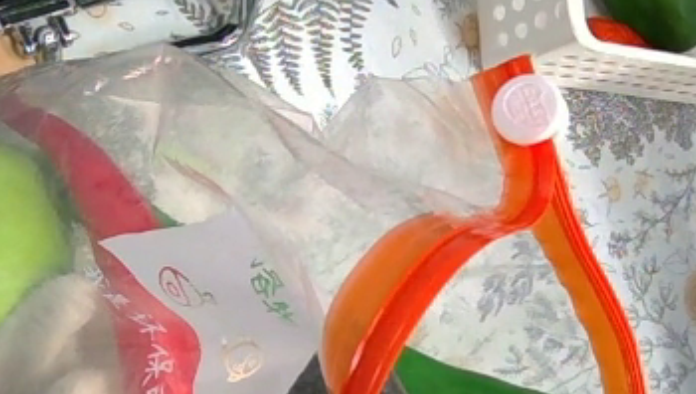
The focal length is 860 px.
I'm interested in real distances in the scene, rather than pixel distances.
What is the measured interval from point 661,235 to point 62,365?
1.325ft

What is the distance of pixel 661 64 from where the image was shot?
46.2 cm

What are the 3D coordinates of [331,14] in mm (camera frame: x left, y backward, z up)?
(8, -435, 90)

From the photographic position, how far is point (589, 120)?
525 mm

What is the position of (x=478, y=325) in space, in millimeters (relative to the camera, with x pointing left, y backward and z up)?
(-70, -453, -69)

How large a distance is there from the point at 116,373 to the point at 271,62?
0.626 feet

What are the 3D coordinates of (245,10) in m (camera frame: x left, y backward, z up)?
(0.045, -0.386, 0.082)

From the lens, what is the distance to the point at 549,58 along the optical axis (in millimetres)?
443

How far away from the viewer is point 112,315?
0.273m

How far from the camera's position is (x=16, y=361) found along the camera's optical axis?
262 millimetres

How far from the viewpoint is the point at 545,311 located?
48.1 cm

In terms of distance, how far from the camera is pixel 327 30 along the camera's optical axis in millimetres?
433

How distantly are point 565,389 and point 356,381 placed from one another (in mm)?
395

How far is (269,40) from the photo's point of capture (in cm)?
41.4

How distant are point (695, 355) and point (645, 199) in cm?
10.7

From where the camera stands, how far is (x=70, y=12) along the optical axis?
13.08 inches
